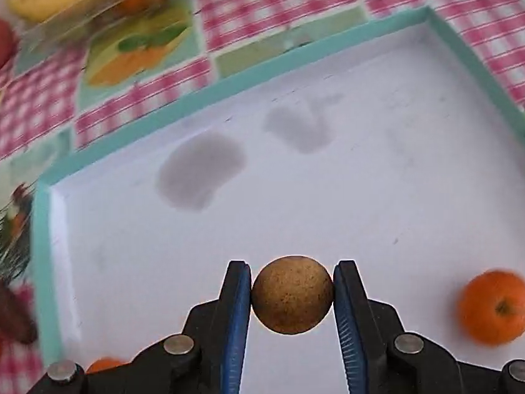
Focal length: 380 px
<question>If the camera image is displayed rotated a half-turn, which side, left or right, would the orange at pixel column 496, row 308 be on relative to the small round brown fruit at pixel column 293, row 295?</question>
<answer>left</answer>
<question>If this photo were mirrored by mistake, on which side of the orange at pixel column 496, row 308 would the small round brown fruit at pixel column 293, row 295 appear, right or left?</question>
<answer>right</answer>
